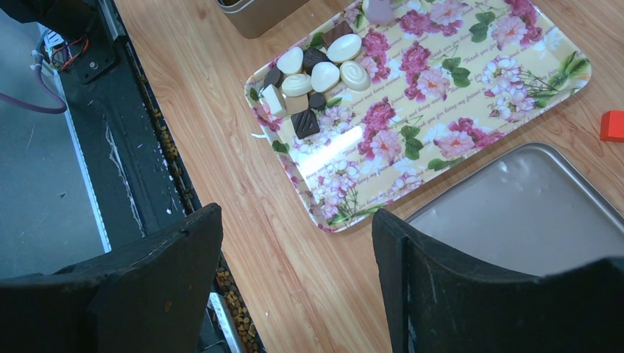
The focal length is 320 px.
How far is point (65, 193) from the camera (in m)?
0.45
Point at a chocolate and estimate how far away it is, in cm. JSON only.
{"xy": [304, 119], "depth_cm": 34.7}
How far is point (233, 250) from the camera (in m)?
0.36
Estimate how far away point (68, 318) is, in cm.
5.5
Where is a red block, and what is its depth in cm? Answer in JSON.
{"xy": [607, 128], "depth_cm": 27.5}
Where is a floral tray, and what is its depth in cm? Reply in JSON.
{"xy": [473, 65], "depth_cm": 32.1}
